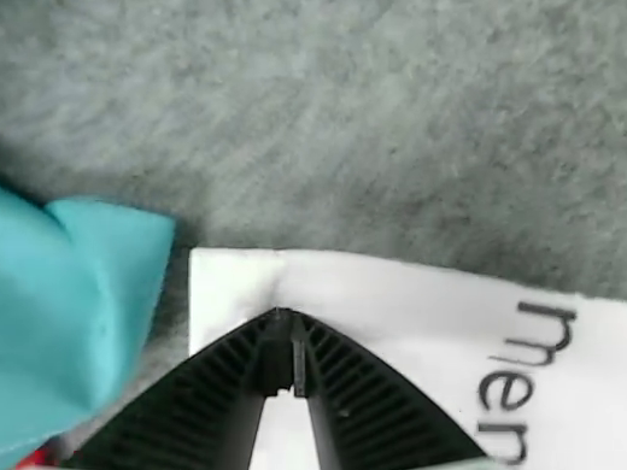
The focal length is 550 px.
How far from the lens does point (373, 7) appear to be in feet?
0.320

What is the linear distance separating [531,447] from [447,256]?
0.058 metres

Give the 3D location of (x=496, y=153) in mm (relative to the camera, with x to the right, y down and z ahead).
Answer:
(36, -16, 109)

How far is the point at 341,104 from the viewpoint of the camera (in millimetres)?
105

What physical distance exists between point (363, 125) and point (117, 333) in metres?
0.063

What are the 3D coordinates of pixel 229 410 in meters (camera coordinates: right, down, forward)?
(-0.014, 0.029, 0.092)

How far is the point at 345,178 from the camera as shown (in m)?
0.112

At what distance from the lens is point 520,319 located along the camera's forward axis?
4.99 inches

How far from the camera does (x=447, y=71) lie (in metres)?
0.102

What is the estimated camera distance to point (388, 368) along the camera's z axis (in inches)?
3.98

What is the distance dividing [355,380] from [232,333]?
1.08 inches

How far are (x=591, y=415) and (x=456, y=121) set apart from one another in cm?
8.3

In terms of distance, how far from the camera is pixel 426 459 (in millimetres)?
82

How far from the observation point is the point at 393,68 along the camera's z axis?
0.102 metres

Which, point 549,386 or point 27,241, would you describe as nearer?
point 27,241

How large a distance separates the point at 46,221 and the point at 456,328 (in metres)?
0.090

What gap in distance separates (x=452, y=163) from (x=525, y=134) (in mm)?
15

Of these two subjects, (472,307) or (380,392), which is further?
(472,307)

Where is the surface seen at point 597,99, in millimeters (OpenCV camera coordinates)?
(54, -26, 104)

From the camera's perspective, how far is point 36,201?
11.5 cm

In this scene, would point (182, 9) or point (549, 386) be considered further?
point (549, 386)
